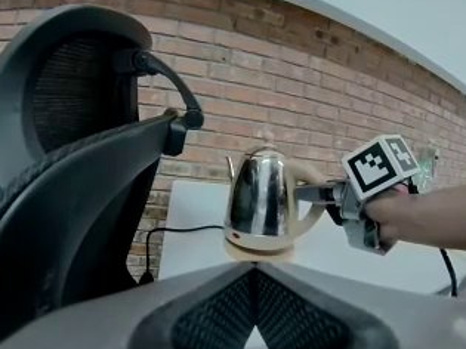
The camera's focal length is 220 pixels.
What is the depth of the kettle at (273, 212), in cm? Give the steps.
Real span ≈ 19.3 cm
Edge pixels: (271, 252), (278, 152)
Span in pixels = √((278 - 271)² + (252 - 152)²) = 100 px
Depth = focal length · real span / span in pixels = 220 · 19.3 / 100 = 42.5 cm
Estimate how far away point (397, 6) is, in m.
0.744
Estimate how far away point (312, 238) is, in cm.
55.0
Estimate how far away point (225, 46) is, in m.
0.733
